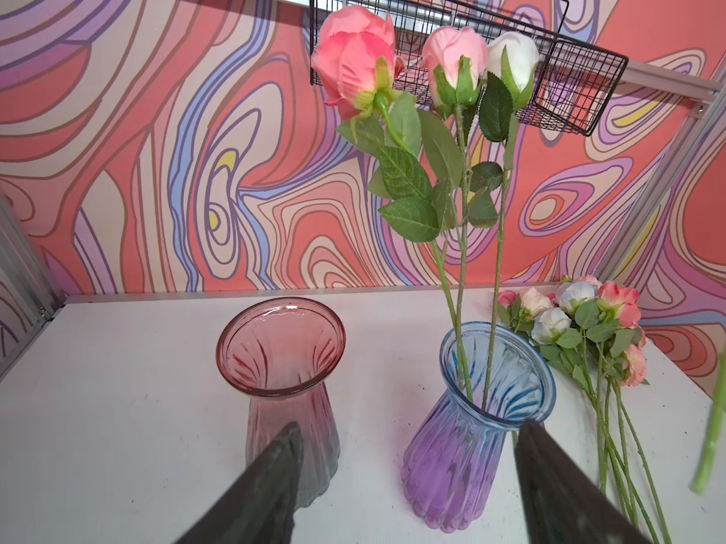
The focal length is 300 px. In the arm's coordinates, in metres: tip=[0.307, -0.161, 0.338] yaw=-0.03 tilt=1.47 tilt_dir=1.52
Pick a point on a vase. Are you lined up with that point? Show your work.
Vase: at (454, 450)
Where the gripper would land, going straight down: below the image
Offset right in the image ≈ 0.085 m
Offset up in the image ≈ 0.104 m
Image right, in the arm's axes = (cos(yaw), sin(yaw)) = (cos(-0.03), sin(-0.03)) = (1.000, -0.030)
Image up, in the arm's axes = (-sin(yaw), cos(yaw)) = (0.030, 1.000)
Move = offset right · image right + offset up · image up = 0.085 · (1.000, -0.030) + 0.104 · (0.030, 1.000) = (0.088, 0.101) m
Goal = tip + move = (0.307, -0.161) + (0.088, 0.101) = (0.395, -0.060) m
Length of the move = √(0.088² + 0.101²) = 0.134 m
Lined up (within 0.02 m)? 0.134 ≥ 0.02, so no
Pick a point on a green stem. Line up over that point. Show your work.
Green stem: at (460, 131)
Where the gripper would land, going straight down: below the image
Offset right in the image ≈ 0.038 m
Offset up in the image ≈ 0.217 m
Image right, in the arm's axes = (cos(yaw), sin(yaw)) = (cos(-0.03), sin(-0.03)) = (1.000, -0.030)
Image up, in the arm's axes = (-sin(yaw), cos(yaw)) = (0.030, 1.000)
Move = offset right · image right + offset up · image up = 0.038 · (1.000, -0.030) + 0.217 · (0.030, 1.000) = (0.045, 0.216) m
Goal = tip + move = (0.307, -0.161) + (0.045, 0.216) = (0.352, 0.055) m
Length of the move = √(0.045² + 0.216²) = 0.221 m
Already lined up (within 0.02 m)? 0.221 ≥ 0.02, so no
